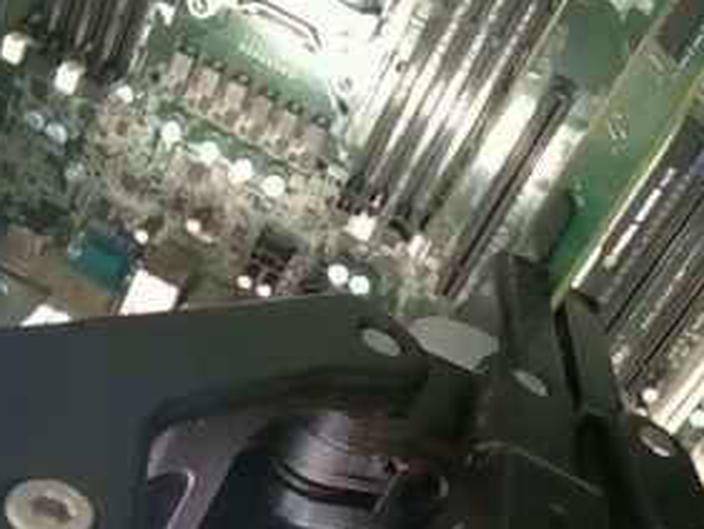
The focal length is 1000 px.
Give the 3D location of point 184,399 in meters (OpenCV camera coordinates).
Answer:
(-0.016, 0.013, 0.094)

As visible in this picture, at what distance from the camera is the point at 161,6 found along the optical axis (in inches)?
14.29

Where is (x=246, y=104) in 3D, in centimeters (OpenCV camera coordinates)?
(-3.7, -5.7, 37.0)

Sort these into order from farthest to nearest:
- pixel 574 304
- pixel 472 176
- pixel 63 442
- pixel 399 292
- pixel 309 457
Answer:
pixel 399 292 → pixel 472 176 → pixel 574 304 → pixel 309 457 → pixel 63 442

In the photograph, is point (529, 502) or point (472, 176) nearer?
point (529, 502)

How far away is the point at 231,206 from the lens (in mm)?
390

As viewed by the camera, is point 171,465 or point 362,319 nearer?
point 171,465

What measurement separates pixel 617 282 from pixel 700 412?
0.210ft

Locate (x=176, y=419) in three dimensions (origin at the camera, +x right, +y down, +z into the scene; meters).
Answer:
(-0.016, 0.014, 0.093)

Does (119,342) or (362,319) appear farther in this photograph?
(362,319)

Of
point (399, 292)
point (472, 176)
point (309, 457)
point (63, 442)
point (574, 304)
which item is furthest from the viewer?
point (399, 292)

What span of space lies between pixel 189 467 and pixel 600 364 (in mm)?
70

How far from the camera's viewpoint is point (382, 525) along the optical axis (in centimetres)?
11.3

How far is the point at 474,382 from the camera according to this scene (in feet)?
0.42

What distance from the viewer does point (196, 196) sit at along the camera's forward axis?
0.39 m

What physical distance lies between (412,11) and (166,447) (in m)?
0.27

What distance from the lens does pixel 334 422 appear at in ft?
0.36

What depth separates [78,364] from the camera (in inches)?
3.65

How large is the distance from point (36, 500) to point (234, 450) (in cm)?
2.8

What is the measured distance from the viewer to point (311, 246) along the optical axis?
390mm

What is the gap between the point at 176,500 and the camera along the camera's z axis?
3.90 inches

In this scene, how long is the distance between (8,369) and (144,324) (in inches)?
0.65

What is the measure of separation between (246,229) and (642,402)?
16.9 cm
